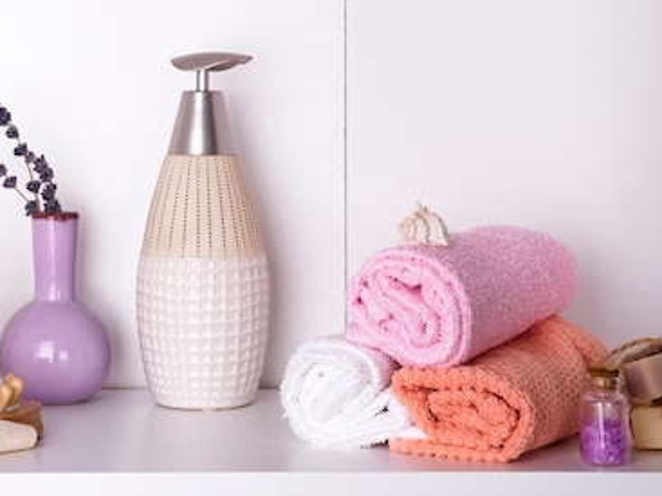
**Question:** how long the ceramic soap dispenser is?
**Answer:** 0.22 m

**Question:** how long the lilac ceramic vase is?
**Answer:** 0.12 m

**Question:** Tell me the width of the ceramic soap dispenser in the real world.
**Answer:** 0.08 m

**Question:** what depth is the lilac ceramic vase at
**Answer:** 1.30 m

